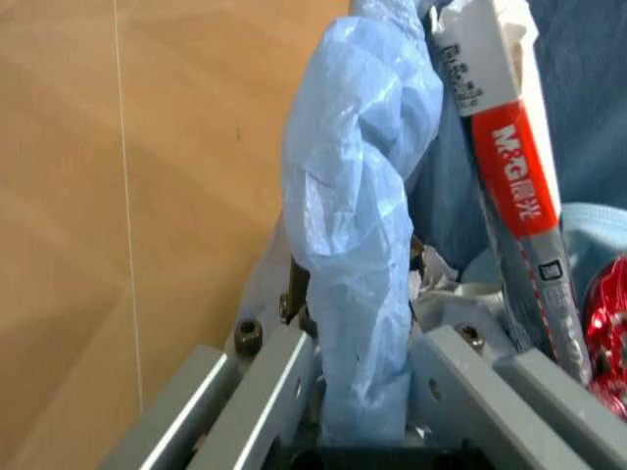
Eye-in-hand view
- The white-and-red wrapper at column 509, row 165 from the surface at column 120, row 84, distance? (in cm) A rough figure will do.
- 58 centimeters
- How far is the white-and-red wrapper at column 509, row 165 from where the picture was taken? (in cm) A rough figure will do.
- 11 centimeters
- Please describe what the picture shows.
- The picture shows a grey gripper around a bunched length of light-blue plastic, with an M&G package, a shiny red object and blue material to the right and a plain brown surface to the left.
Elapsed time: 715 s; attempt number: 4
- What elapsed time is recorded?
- The recorded elapsed time is 715 s.
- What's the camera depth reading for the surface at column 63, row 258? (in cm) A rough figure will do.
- 40 centimeters
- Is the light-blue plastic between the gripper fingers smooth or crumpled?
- Crumpled
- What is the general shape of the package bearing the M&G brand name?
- Long and narrow
